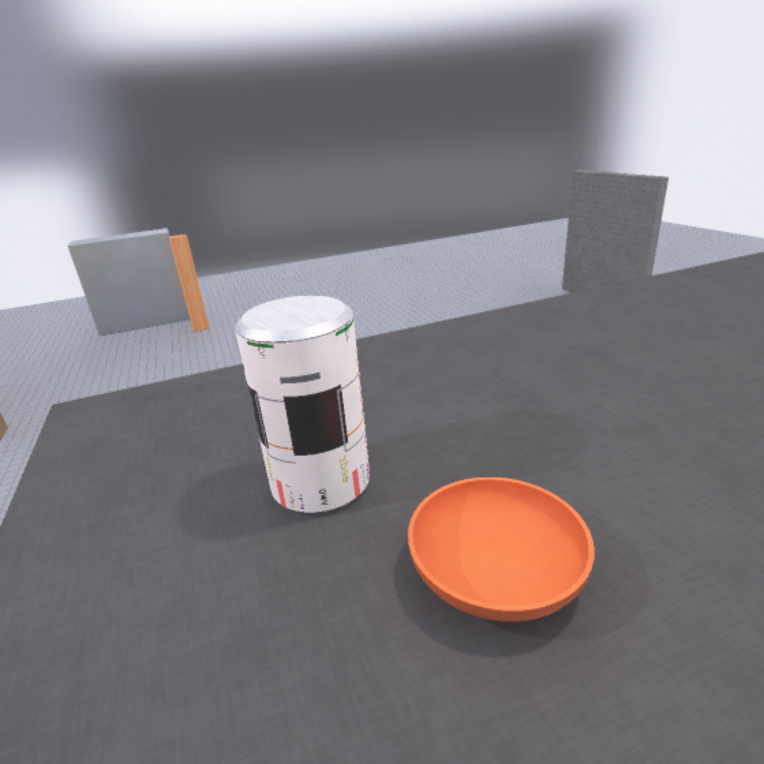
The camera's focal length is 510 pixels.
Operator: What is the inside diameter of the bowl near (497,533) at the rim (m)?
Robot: 0.086 meters.
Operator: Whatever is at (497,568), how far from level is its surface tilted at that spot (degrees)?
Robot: 0 degrees.
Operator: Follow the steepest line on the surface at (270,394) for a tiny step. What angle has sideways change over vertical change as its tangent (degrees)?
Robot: 0 degrees.
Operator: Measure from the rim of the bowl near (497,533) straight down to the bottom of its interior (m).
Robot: 0.021 meters.
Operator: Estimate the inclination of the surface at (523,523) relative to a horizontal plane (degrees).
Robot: 28 degrees.
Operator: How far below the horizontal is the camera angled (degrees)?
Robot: 27 degrees.
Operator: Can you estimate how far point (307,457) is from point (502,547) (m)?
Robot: 0.119 meters.
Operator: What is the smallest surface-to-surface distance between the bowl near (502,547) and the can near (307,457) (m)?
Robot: 0.050 meters.
